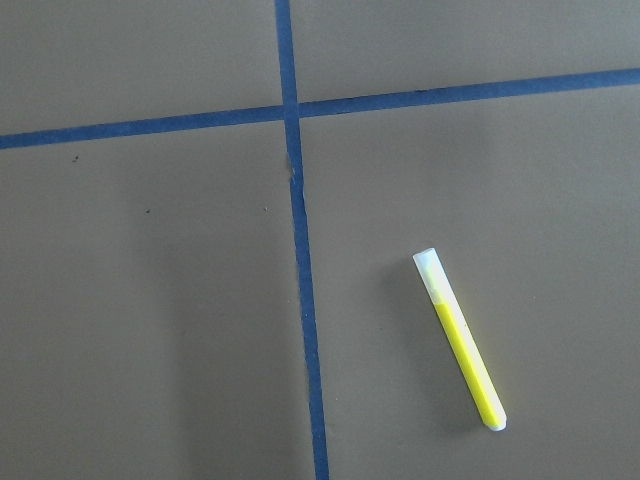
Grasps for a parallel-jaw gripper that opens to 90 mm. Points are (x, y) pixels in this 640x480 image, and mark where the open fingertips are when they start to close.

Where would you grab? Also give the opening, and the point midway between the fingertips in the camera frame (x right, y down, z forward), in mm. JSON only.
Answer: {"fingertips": [[421, 347], [490, 309]], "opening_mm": 54, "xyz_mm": [93, 63, 321]}

